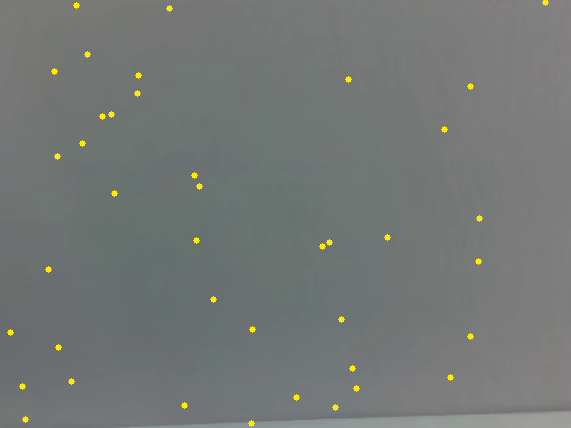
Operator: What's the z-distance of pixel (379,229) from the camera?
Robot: 37.6 centimeters from the camera.
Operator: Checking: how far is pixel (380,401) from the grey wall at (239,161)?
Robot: Close to 14.2 centimeters.
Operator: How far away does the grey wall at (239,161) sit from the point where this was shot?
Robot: About 38.4 centimeters.
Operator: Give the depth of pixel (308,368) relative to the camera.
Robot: Looks like 42.6 centimeters.
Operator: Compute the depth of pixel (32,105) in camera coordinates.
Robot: The depth is 40.9 centimeters.
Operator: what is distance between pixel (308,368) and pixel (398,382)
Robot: That's roughly 4.6 centimeters.
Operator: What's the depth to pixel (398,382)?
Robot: Estimated at 41.0 centimeters.
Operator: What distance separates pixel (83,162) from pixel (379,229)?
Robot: It's about 15.3 centimeters.
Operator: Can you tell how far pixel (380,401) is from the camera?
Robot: I'd estimate 41.9 centimeters.
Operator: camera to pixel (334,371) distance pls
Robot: 42.1 centimeters.
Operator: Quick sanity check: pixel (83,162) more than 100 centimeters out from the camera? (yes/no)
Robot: No.
